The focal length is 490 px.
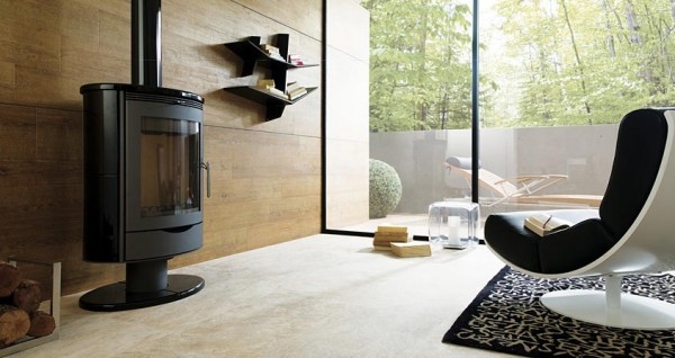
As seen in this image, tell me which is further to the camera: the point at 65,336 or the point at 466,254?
the point at 466,254

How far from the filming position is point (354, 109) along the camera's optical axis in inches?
195

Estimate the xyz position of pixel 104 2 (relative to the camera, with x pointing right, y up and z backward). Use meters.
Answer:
(-1.24, 0.94, -2.60)

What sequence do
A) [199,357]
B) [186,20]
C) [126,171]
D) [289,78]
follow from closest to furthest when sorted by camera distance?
[199,357]
[126,171]
[186,20]
[289,78]

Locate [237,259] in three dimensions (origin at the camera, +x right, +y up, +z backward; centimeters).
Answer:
(-69, -56, -338)

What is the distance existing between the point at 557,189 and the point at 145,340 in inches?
136

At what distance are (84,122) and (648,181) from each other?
2306mm

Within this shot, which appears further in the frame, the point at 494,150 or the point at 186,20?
the point at 494,150

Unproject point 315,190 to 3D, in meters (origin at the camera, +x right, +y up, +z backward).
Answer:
(-0.21, -0.11, -4.71)

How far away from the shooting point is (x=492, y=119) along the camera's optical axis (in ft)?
14.1

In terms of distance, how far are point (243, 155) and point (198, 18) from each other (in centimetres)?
101

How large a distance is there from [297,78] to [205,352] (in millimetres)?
3067

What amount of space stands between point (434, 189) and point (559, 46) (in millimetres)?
1623

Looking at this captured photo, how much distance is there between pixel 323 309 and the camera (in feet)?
7.19

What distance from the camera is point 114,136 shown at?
2.15 metres

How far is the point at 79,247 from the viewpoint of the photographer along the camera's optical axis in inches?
97.3

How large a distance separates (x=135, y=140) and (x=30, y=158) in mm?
513

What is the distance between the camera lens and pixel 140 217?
7.26 ft

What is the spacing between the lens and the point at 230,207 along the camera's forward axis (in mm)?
3539

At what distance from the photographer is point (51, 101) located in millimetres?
2324

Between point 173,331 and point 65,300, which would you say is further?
point 65,300

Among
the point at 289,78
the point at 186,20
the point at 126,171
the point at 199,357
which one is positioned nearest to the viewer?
the point at 199,357

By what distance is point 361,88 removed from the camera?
4.90 m
